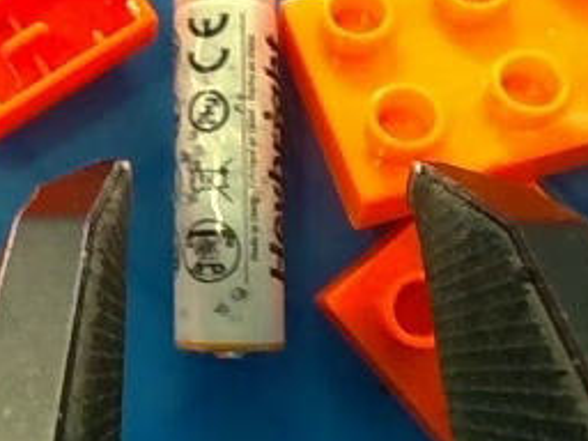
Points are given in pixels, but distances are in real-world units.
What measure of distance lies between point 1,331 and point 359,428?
6.4 centimetres

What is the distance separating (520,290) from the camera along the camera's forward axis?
0.077 metres

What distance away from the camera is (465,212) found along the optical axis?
0.089m

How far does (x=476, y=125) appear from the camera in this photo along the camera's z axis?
0.384 feet

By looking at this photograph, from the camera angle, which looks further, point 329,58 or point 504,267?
point 329,58

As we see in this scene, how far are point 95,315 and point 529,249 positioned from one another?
1.39 inches

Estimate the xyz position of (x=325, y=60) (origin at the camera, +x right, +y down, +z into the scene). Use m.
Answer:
(0.004, -0.020, 0.117)

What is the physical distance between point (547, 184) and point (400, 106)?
26 millimetres

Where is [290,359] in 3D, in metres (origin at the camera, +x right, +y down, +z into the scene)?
(-0.001, 0.018, 0.121)

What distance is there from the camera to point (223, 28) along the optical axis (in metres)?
0.116

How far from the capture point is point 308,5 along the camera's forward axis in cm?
11.9

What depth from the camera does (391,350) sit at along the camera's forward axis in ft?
0.370

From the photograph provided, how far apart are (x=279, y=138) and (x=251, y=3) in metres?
0.018

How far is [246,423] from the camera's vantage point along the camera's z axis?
4.66 inches

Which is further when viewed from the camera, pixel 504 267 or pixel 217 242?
pixel 217 242

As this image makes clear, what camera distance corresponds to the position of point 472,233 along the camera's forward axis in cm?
8.7

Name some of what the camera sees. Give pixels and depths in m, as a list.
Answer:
- small upturned brick (28, 37): 0.114 m
- orange two-by-four brick (552, 63): 0.116 m
- single battery (228, 166): 0.113 m
